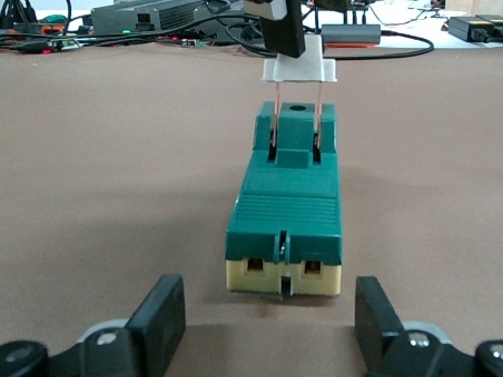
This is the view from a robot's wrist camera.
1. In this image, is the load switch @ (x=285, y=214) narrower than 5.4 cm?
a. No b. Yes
b. Yes
